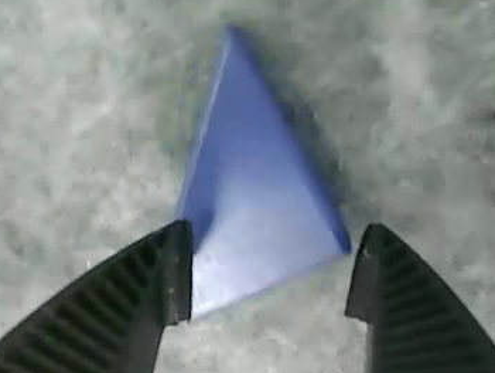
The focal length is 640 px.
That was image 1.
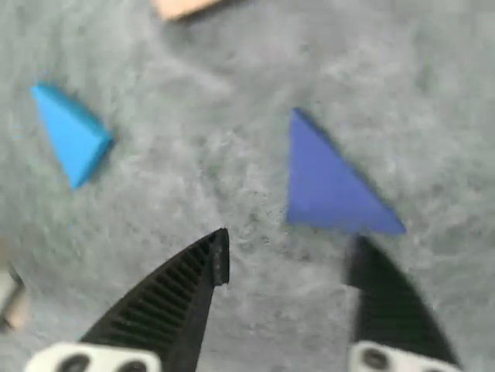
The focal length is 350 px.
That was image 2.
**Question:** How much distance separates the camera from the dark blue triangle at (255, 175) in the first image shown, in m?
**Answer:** around 0.123 m

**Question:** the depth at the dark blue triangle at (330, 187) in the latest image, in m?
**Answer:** around 0.143 m

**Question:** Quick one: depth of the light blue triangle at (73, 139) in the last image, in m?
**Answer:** around 0.144 m

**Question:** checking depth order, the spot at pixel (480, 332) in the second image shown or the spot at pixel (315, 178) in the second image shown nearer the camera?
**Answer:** the spot at pixel (315, 178) in the second image shown

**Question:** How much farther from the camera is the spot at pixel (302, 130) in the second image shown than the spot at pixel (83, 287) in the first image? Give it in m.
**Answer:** 0.030 m

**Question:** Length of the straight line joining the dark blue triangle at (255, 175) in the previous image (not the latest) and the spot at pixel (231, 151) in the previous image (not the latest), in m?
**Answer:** around 0.007 m

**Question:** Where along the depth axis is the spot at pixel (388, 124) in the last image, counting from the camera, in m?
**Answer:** around 0.132 m

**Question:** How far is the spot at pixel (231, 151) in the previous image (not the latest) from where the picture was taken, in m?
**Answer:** around 0.122 m

